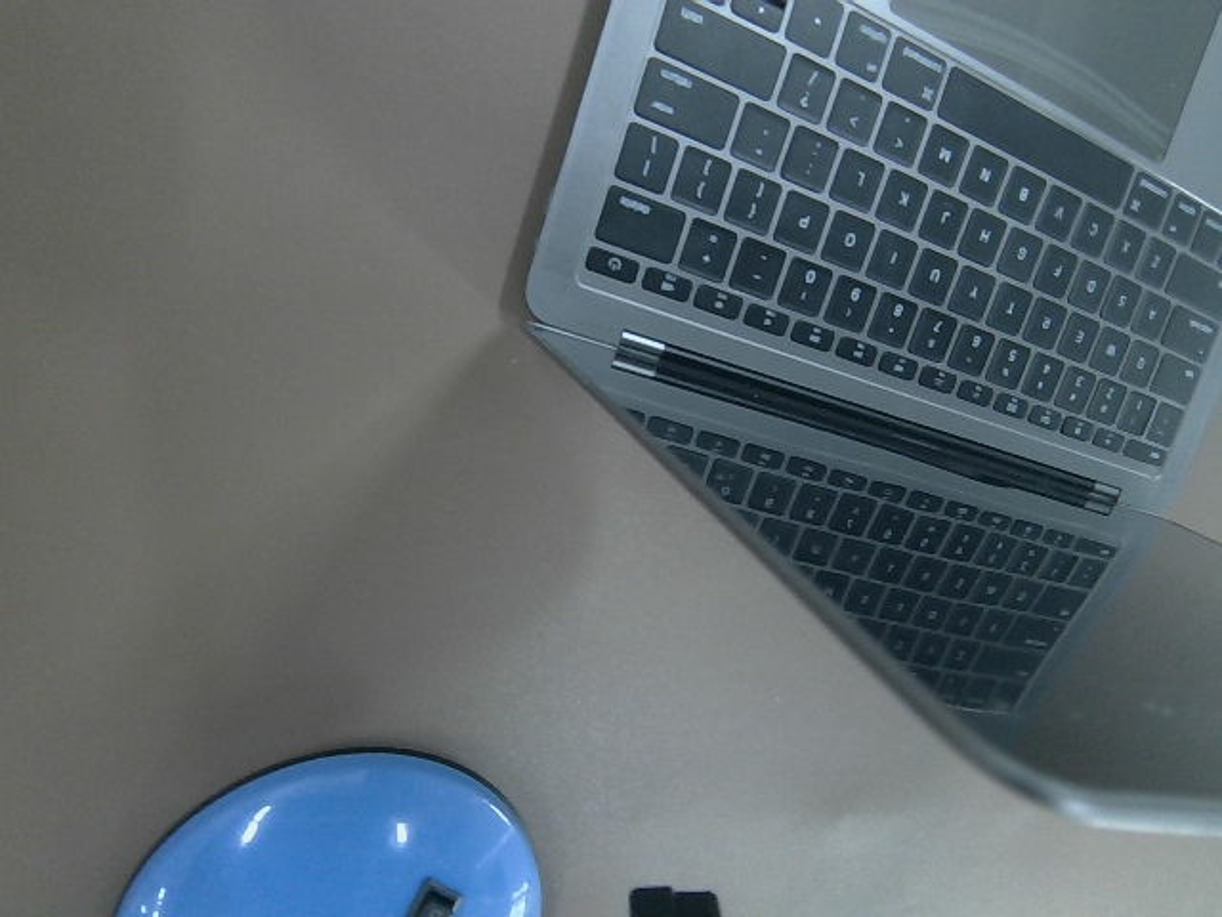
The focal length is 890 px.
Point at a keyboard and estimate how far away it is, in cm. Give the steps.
Position in the image: (825, 191)
Opposite edges: (868, 375), (973, 78)
Span in the image = √((973 − 868)² + (375 − 78)²) = 315 px
True span ≈ 10.3 cm
Depth = focal length × true span / span in the image = 890 × 10.3 / 315 = 29.1 cm
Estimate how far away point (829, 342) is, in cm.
30.1
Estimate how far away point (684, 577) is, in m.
0.317
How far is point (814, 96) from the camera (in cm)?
27.6
